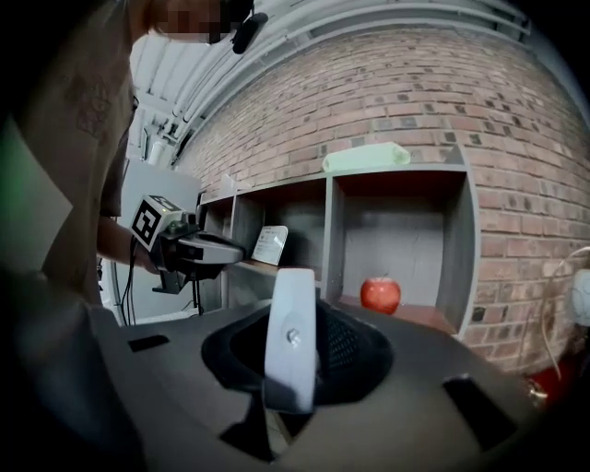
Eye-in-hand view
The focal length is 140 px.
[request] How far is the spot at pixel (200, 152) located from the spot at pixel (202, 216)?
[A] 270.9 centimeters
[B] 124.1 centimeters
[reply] B
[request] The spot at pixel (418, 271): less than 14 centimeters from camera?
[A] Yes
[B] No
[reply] B
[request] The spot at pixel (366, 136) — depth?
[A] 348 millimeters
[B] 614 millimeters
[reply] A
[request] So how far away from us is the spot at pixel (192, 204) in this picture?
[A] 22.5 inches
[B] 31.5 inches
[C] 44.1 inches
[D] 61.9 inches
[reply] B
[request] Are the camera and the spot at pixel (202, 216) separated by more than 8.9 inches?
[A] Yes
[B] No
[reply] A
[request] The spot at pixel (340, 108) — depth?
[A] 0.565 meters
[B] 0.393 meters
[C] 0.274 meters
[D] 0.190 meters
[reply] B
